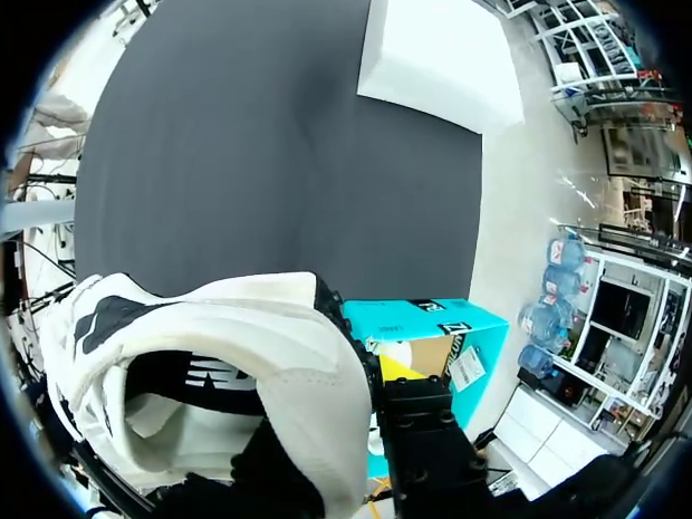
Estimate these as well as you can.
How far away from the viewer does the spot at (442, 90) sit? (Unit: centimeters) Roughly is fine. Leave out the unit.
29
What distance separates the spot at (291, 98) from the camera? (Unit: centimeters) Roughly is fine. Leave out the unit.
34
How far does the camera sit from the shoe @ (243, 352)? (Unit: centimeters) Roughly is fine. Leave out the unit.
7
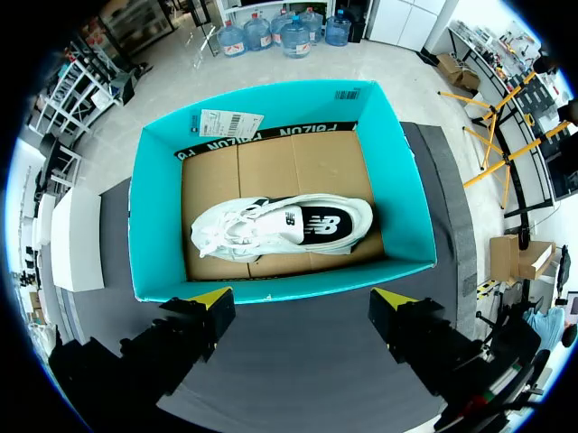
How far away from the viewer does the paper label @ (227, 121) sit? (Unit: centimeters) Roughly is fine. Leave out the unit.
28
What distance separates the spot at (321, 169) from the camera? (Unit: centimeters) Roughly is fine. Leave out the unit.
36
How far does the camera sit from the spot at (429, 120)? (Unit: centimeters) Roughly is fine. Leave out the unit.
128
